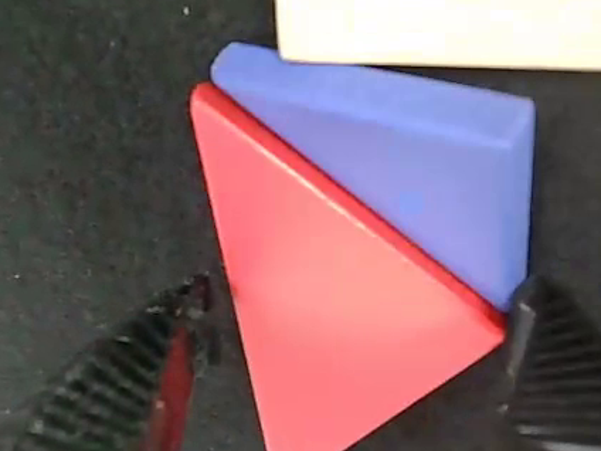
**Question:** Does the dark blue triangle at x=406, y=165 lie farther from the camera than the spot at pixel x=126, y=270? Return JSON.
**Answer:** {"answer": false}

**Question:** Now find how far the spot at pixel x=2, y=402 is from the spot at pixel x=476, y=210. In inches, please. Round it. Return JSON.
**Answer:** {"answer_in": 5}

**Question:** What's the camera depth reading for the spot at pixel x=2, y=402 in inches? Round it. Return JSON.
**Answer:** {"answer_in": 7}

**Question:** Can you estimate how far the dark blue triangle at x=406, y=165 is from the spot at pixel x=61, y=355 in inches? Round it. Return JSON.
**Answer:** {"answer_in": 4}

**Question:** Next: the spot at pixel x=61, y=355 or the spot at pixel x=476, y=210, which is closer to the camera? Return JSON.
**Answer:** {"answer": "spot at pixel x=476, y=210"}

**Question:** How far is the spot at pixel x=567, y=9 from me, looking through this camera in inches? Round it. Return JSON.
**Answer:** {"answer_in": 3}

